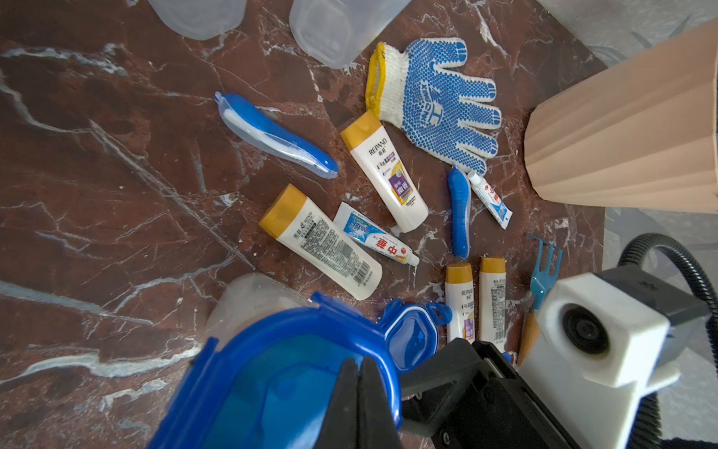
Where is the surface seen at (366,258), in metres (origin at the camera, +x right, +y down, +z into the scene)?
(0.007, 0.030, 0.246)

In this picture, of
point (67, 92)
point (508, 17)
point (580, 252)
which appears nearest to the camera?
point (67, 92)

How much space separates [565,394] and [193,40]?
316 millimetres

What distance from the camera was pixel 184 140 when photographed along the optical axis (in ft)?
0.64

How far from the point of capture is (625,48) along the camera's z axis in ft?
1.82

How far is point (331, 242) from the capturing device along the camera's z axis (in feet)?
0.74

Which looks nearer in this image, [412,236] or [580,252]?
[412,236]

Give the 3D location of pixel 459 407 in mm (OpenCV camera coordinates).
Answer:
(64, 109, 166)

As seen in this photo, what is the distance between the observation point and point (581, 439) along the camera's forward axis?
123 millimetres

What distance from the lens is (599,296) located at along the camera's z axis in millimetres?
106

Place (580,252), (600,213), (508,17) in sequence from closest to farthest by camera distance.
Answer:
(508,17), (580,252), (600,213)

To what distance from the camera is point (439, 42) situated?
0.31 metres

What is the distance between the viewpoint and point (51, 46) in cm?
16.0

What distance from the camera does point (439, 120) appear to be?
309 millimetres

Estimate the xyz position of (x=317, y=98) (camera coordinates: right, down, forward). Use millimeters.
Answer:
(-39, -112, 245)

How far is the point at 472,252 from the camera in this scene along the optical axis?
354 mm

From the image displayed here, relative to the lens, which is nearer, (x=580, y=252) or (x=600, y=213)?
(x=580, y=252)

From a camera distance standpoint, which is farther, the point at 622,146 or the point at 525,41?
the point at 525,41

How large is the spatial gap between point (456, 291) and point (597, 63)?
1.928ft

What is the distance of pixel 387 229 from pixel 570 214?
0.42 metres

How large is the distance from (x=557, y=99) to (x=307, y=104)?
370mm

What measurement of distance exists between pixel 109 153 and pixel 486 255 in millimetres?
409

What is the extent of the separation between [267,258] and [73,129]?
0.482ft
